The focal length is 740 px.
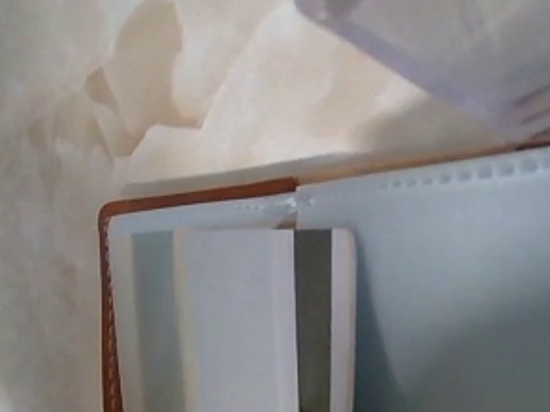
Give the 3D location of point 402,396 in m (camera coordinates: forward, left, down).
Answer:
(0.093, -0.016, 0.025)

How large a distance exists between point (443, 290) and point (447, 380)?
1.1cm

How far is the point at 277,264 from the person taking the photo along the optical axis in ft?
0.35

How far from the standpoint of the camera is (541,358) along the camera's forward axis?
7.8 cm

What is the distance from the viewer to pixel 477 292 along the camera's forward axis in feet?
0.28

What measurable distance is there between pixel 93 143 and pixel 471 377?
0.11 metres

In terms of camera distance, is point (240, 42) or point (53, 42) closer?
point (240, 42)

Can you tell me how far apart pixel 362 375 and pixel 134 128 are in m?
0.08

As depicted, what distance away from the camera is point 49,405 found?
200mm

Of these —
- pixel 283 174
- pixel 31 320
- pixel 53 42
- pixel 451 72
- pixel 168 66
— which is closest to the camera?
pixel 451 72

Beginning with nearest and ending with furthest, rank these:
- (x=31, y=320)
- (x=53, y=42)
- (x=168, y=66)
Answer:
(x=168, y=66), (x=53, y=42), (x=31, y=320)

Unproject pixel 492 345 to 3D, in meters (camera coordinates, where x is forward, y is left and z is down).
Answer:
(0.083, -0.025, 0.016)

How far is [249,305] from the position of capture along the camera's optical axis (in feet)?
0.37

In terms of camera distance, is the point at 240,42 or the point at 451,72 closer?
the point at 451,72

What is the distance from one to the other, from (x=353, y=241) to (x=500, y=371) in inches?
1.05

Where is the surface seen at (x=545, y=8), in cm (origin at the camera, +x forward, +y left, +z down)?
(8.1, -3.0, -2.2)

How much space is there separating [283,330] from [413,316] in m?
0.02

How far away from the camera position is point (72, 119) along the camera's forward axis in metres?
0.18

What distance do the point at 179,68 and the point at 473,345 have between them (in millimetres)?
80

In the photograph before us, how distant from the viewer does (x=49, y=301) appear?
195mm

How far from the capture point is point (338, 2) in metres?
0.11

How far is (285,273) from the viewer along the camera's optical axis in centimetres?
10.5

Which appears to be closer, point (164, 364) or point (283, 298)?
point (283, 298)
